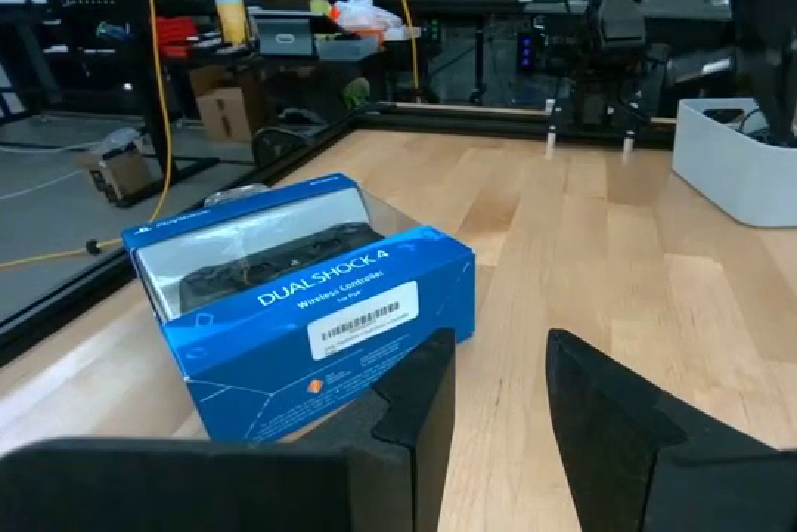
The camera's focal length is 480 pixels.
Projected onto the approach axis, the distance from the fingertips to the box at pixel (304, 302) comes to 135 mm.
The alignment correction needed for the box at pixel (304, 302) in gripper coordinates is 91 mm to the left and 46 mm down.
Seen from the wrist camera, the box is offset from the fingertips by 91 mm to the left.
